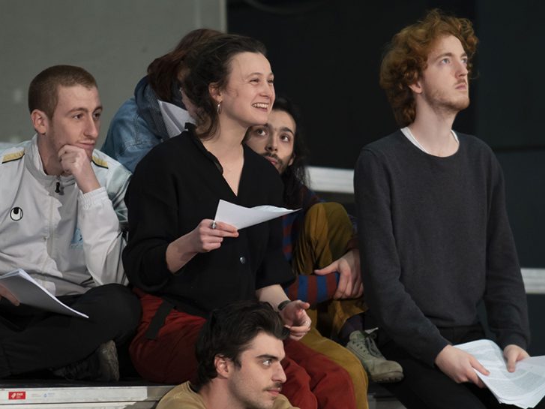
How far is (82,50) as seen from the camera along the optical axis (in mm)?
9482

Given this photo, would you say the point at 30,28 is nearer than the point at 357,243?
No

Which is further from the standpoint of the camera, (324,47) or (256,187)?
(324,47)

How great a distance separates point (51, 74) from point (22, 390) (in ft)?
4.65

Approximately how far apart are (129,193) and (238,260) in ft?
1.10

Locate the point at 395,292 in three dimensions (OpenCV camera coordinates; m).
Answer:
(0.33, 0.23, 5.59)

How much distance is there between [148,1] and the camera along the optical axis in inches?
389

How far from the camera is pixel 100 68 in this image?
31.3ft

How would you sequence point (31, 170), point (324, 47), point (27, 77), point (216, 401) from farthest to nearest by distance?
point (324, 47)
point (27, 77)
point (31, 170)
point (216, 401)

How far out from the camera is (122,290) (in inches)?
212

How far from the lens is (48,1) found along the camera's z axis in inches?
369

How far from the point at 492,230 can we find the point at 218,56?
3.35ft

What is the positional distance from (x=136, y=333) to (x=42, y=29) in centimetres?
414

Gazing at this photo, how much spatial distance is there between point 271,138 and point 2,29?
2870 mm

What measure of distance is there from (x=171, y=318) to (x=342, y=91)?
9.52 metres

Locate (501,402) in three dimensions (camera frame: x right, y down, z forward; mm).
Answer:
(595, 515, 5469)

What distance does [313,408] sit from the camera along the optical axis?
16.5 feet

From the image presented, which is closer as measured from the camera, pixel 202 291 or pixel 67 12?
pixel 202 291

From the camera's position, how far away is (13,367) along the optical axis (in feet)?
17.1

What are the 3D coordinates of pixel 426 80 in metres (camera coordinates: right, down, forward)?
(0.44, -0.35, 6.01)

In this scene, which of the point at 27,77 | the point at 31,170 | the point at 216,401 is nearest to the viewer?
the point at 216,401

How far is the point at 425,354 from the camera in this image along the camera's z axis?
553 centimetres

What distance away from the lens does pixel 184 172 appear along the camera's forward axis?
213 inches
